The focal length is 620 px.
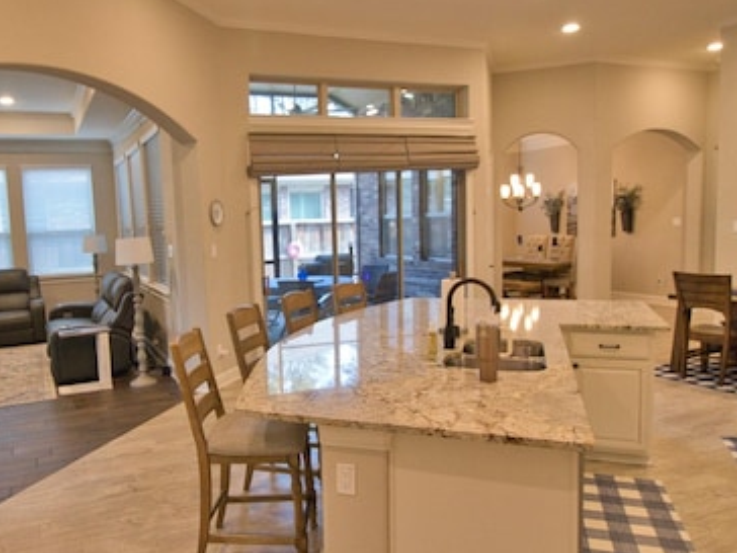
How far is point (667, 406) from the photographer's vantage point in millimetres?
4984

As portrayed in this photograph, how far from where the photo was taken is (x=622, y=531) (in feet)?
10.1

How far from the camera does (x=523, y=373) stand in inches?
102

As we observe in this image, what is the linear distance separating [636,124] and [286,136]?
4655mm

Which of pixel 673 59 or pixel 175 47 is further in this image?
pixel 673 59

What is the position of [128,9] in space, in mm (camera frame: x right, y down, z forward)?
(-1658, -1841, 4153)

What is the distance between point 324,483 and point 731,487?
2563 millimetres

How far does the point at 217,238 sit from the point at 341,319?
6.37ft

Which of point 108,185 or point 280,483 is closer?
point 280,483

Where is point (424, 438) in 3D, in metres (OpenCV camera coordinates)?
(0.17, 0.53, 2.07)

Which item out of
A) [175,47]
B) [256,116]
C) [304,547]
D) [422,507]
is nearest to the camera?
[422,507]

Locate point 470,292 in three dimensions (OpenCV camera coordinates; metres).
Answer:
(0.81, 0.14, 5.25)

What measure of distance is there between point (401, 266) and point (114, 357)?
3.26m

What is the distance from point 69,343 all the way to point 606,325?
15.1 ft

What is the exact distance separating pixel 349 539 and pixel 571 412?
0.86m

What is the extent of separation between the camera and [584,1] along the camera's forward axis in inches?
234

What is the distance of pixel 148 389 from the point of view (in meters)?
5.63

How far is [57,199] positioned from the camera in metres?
9.36

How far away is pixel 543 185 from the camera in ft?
38.6

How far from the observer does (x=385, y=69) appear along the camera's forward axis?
6537 mm

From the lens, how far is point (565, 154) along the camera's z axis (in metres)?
11.3

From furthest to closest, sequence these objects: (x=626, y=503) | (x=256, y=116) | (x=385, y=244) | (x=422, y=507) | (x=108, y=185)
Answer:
(x=108, y=185), (x=385, y=244), (x=256, y=116), (x=626, y=503), (x=422, y=507)

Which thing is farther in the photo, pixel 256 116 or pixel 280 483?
pixel 256 116
